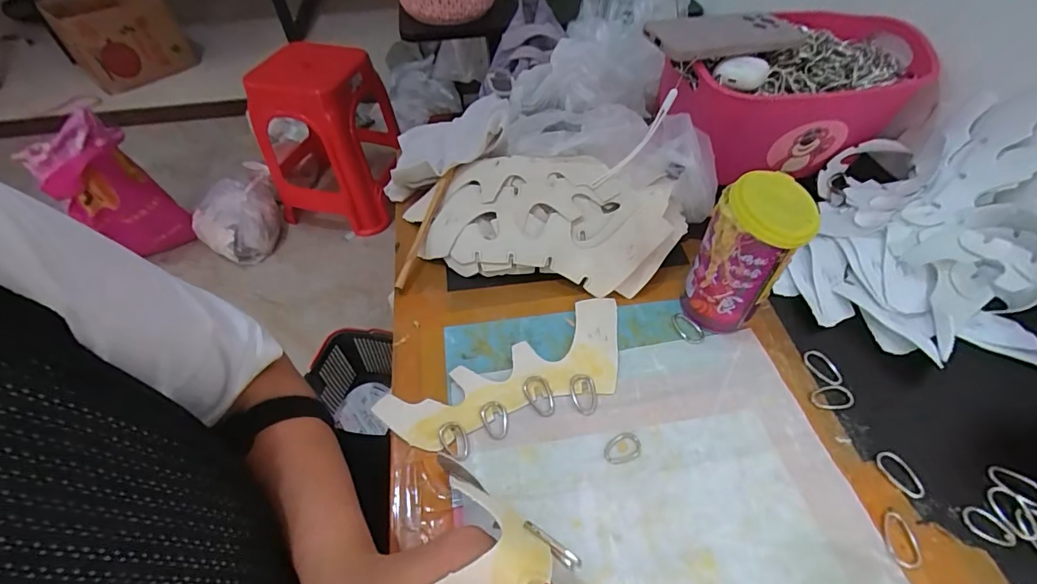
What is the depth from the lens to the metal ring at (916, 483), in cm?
32.9
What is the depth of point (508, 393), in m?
0.373
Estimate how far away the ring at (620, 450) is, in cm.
34.2
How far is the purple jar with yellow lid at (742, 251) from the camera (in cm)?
37.3
